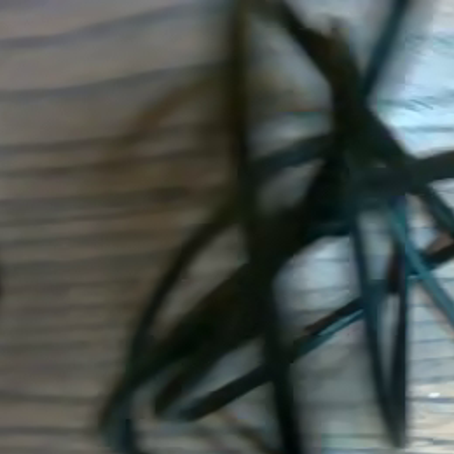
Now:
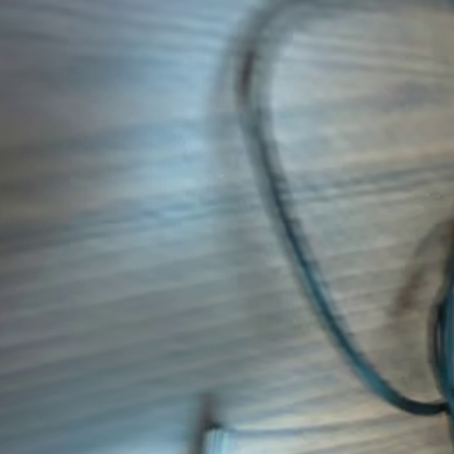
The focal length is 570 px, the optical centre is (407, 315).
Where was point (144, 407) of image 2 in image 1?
out of view
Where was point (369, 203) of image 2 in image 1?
out of view
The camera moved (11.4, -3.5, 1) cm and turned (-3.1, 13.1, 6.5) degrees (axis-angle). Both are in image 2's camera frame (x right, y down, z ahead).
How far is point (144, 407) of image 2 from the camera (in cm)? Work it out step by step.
Match in image 1: out of view, so can't triangulate
Estimated depth ≈ 19.2 cm
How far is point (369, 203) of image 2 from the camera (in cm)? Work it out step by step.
Match in image 1: out of view, so can't triangulate
Estimated depth ≈ 21.3 cm
